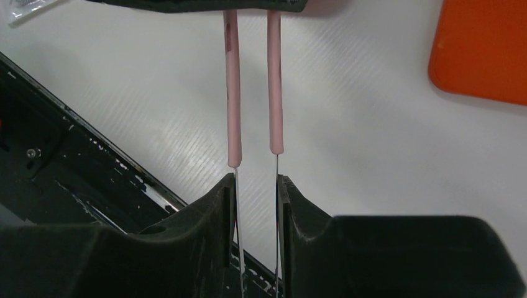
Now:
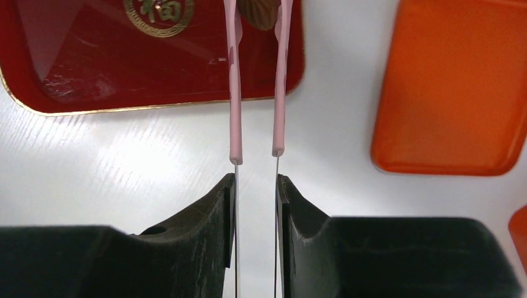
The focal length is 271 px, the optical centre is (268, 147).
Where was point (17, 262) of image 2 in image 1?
on the gripper
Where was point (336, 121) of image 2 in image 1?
[388, 31]
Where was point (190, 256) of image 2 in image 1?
on the gripper
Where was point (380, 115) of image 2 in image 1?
[440, 28]
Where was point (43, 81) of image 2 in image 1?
out of view
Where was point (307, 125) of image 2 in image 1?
[356, 33]
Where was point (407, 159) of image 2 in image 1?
[475, 85]
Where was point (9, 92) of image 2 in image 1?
out of view
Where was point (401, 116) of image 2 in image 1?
[467, 32]
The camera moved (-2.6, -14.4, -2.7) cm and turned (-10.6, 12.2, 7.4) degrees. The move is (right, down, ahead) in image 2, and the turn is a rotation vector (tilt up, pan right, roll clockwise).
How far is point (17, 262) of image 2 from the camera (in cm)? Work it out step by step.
In image 1: it moves with the camera, so can't triangulate
Depth by eye ≈ 3.1 cm
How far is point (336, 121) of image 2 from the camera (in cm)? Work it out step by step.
In image 1: (388, 31)
Lens distortion: small
Corrected for the turn = (388, 31) rotated by (10.6, -12.2, -7.4) degrees = (313, -36)
Disparity in y = -36 − 121 = -157 px
Pixels from centre = -36 − 147 = -183 px
Depth = (focal length × move down − pixels from centre × move ahead) / disparity = (271 × (-14.4) − (-183) × (-2.7)) / (-157) = (-3902.4 − 494.1) / (-157) = -4396.5 / (-157) = 28.0 cm
